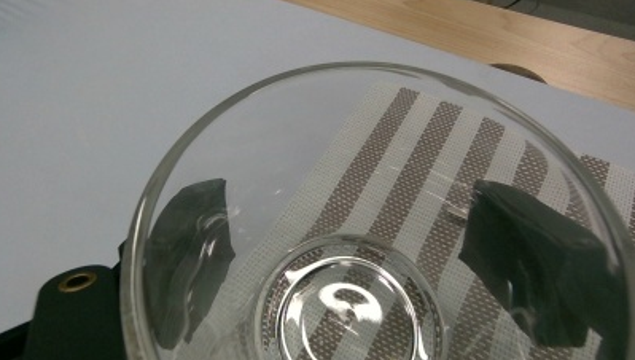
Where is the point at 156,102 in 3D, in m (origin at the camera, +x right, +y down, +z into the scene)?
(-0.091, -0.044, 0.194)

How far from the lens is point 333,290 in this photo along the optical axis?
114 millimetres

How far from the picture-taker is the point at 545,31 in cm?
23.8

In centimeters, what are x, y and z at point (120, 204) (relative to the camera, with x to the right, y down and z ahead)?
(-9.2, 1.1, 16.0)

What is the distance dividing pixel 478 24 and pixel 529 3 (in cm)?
137.4

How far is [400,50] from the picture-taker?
0.205m

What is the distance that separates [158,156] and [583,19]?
1.592 m

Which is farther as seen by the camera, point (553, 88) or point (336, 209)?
point (553, 88)

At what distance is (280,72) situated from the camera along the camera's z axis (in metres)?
0.202

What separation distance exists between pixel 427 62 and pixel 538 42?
0.318 feet

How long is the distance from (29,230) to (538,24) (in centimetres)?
32.8

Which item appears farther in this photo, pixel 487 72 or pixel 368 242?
pixel 487 72

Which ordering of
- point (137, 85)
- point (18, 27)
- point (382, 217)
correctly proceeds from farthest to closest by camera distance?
point (18, 27), point (137, 85), point (382, 217)

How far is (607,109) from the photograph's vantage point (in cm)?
17.2

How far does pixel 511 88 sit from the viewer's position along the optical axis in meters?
0.183

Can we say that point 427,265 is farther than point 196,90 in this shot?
No

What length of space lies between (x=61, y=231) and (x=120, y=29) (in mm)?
151

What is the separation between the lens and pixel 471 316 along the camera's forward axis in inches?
3.99

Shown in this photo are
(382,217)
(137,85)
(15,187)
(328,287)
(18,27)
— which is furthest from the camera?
(18,27)

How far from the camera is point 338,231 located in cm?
13.6

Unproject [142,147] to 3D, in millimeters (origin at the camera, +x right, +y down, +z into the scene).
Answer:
(-90, -17, 177)

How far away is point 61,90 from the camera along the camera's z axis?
8.09 inches

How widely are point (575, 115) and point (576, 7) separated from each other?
151.1 cm
